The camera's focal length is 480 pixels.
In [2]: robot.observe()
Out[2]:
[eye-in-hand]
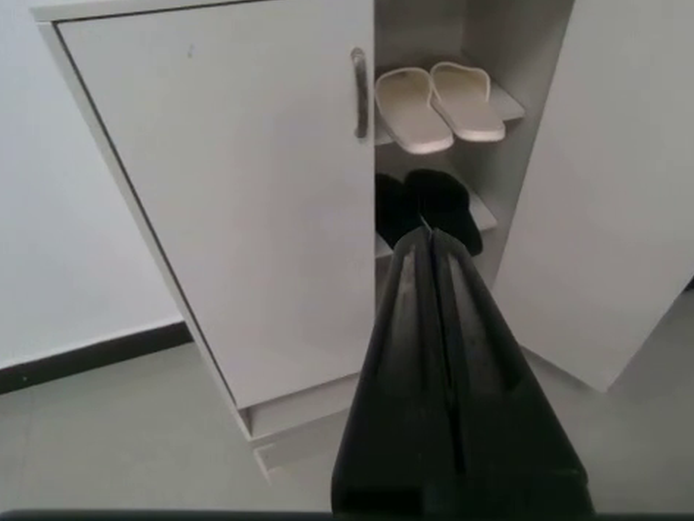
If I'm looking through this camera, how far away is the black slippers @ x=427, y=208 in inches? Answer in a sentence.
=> The range from the camera to the black slippers @ x=427, y=208 is 34.3 inches.
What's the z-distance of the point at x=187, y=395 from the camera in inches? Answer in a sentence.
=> Seen from the camera, the point at x=187, y=395 lies at a depth of 43.1 inches.
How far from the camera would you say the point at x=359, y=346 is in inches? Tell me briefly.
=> The depth of the point at x=359, y=346 is 34.4 inches.
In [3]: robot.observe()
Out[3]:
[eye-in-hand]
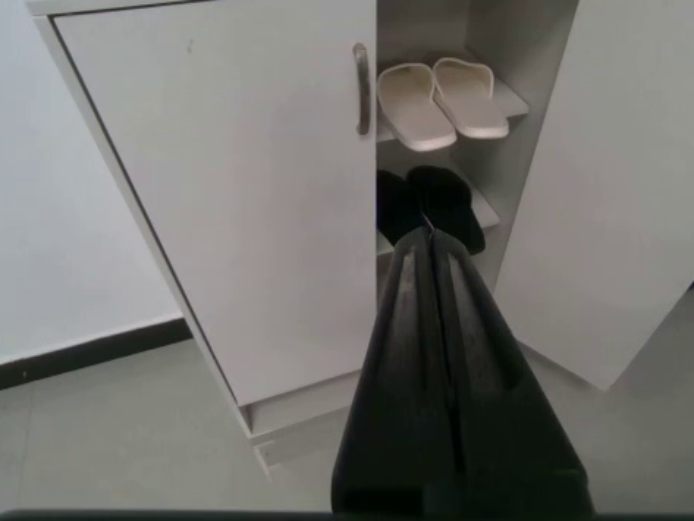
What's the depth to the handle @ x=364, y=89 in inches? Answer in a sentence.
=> Relative to the camera, the handle @ x=364, y=89 sits at a depth of 19.8 inches.
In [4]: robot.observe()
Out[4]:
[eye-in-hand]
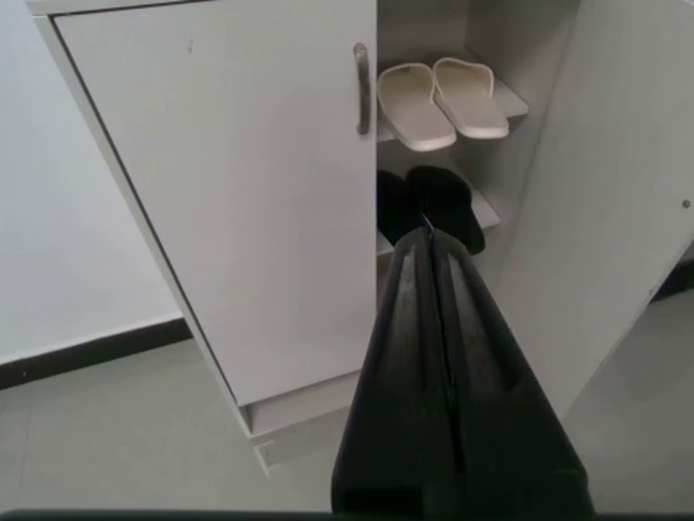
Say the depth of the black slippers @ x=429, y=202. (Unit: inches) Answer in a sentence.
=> The range from the camera to the black slippers @ x=429, y=202 is 34.3 inches.
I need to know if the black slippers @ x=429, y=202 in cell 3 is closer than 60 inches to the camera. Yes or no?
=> Yes.
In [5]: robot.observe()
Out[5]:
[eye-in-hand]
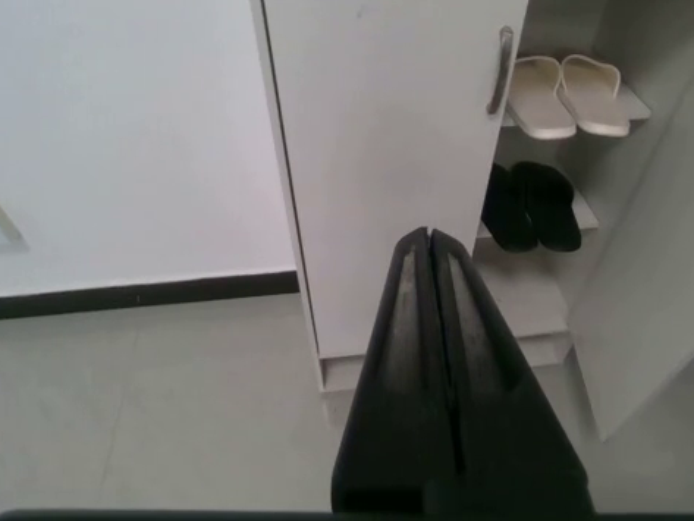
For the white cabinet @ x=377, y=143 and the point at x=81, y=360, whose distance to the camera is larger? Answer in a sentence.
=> Of the white cabinet @ x=377, y=143 and the point at x=81, y=360, the camera is farther from the point at x=81, y=360.
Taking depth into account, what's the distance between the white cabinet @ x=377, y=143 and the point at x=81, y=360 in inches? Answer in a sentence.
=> The real-world distance between the white cabinet @ x=377, y=143 and the point at x=81, y=360 is approximately 37.0 inches.
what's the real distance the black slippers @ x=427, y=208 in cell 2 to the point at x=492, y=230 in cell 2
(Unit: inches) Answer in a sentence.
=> Measured point to point, the black slippers @ x=427, y=208 in cell 2 and the point at x=492, y=230 in cell 2 are 5.2 inches apart.
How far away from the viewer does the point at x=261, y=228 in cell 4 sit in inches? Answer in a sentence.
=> From where the picture was taken, the point at x=261, y=228 in cell 4 is about 23.8 inches away.
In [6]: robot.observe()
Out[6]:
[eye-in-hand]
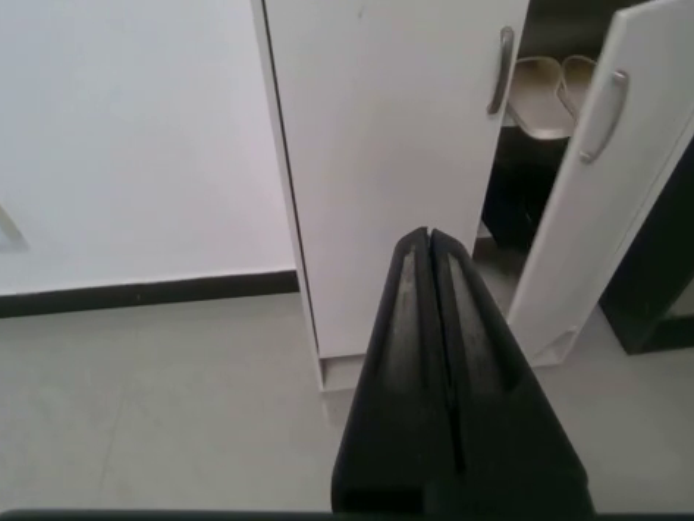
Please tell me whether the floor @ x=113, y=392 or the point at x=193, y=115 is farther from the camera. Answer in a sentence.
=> Of the two, the floor @ x=113, y=392 and the point at x=193, y=115, the farther is the floor @ x=113, y=392.
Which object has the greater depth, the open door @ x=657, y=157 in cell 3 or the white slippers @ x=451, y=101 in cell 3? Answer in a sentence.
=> Between the open door @ x=657, y=157 in cell 3 and the white slippers @ x=451, y=101 in cell 3, the more distant from the lens is the white slippers.
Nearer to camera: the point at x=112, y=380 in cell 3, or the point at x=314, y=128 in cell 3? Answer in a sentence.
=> Measured from the camera, the closer of the point at x=112, y=380 in cell 3 and the point at x=314, y=128 in cell 3 is the point at x=314, y=128 in cell 3.
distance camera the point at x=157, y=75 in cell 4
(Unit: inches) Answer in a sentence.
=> The z-distance from the camera to the point at x=157, y=75 in cell 4 is 17.2 inches.
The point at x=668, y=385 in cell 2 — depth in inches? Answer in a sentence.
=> In camera coordinates, the point at x=668, y=385 in cell 2 has a depth of 41.9 inches.
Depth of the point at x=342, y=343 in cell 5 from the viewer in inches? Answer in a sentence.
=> The point at x=342, y=343 in cell 5 sits 36.3 inches from the camera.
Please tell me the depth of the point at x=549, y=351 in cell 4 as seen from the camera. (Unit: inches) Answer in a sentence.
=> Seen from the camera, the point at x=549, y=351 in cell 4 lies at a depth of 34.4 inches.
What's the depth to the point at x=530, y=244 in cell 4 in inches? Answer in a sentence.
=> The estimated depth of the point at x=530, y=244 in cell 4 from the camera is 32.4 inches.
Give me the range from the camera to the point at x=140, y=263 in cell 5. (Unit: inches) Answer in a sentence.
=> The camera is separated from the point at x=140, y=263 in cell 5 by 45.2 inches.
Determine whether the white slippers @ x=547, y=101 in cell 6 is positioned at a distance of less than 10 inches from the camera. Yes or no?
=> No.
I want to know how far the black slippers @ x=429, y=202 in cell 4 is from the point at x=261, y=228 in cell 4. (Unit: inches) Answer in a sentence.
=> The actual distance between the black slippers @ x=429, y=202 in cell 4 and the point at x=261, y=228 in cell 4 is close to 14.7 inches.
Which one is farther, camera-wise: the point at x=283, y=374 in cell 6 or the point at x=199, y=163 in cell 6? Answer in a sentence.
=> Given the point at x=283, y=374 in cell 6 and the point at x=199, y=163 in cell 6, the farther one from the lens is the point at x=283, y=374 in cell 6.
